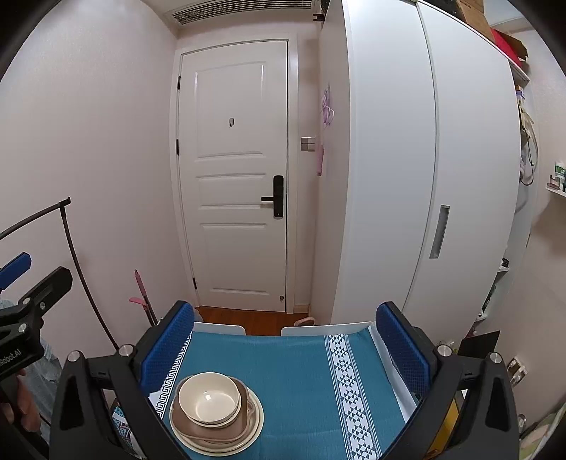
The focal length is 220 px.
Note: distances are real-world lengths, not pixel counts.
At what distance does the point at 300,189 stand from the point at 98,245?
997 millimetres

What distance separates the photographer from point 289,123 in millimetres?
1002

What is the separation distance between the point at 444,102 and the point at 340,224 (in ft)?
1.707

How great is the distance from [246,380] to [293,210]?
3.071 ft

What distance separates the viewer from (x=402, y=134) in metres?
0.471

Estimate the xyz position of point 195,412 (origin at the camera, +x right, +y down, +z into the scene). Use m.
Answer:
(-0.156, 0.312, 0.274)

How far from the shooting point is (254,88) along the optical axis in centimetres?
92.6

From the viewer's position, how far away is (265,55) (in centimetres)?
84.5

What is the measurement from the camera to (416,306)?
0.664 meters

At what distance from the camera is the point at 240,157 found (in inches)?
42.41

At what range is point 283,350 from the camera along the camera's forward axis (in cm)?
44.8

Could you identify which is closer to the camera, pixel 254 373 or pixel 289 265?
pixel 254 373

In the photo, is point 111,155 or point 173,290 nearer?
point 111,155

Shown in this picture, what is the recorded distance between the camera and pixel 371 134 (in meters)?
0.485

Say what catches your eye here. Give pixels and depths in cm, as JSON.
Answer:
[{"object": "worktop", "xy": [301, 372], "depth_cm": 39.1}, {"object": "tall white wardrobe", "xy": [425, 159], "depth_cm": 48.5}]

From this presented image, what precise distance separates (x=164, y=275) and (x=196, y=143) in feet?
2.458

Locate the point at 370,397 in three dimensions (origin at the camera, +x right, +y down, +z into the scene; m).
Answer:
(0.172, 0.309, 0.316)

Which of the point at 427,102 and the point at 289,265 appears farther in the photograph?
the point at 289,265
